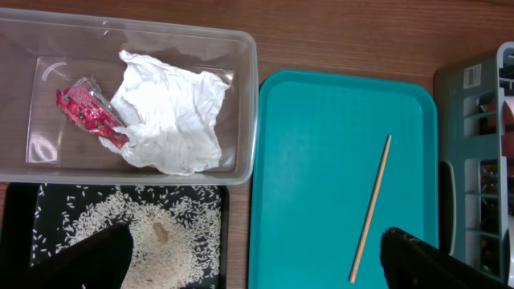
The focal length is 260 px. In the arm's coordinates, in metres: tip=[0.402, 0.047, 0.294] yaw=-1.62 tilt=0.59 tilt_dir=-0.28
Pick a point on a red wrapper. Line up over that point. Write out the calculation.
Red wrapper: pixel (83, 103)
Going straight down, the gripper lands at: (226, 191)
Error right in the picture ~ -0.193 m
Error up in the picture ~ 0.115 m
Picture right, in the arm's axes = (cos(yaw), sin(yaw)) = (cos(-1.62), sin(-1.62)) = (-0.049, -0.999)
Picture up, in the arm's axes = (-sin(yaw), cos(yaw)) = (0.999, -0.049)
Move = error right * picture right + error up * picture up = -0.193 * (-0.049, -0.999) + 0.115 * (0.999, -0.049) = (0.124, 0.187) m
New position = tip + move = (0.402, 0.047) + (0.124, 0.187) = (0.526, 0.234) m
Distance to move = sqrt(0.124**2 + 0.187**2) = 0.224 m
Lined up already (within 0.02 m)? 0.224 >= 0.02, so no
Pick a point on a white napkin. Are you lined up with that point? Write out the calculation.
White napkin: pixel (166, 100)
Going straight down, the gripper lands at: (226, 191)
Error right in the picture ~ -0.089 m
Error up in the picture ~ 0.129 m
Picture right, in the arm's axes = (cos(yaw), sin(yaw)) = (cos(-1.62), sin(-1.62)) = (-0.049, -0.999)
Picture up, in the arm's axes = (-sin(yaw), cos(yaw)) = (0.999, -0.049)
Move = error right * picture right + error up * picture up = -0.089 * (-0.049, -0.999) + 0.129 * (0.999, -0.049) = (0.133, 0.083) m
New position = tip + move = (0.402, 0.047) + (0.133, 0.083) = (0.535, 0.130) m
Distance to move = sqrt(0.133**2 + 0.083**2) = 0.157 m
Lined up (within 0.02 m)? 0.157 >= 0.02, so no
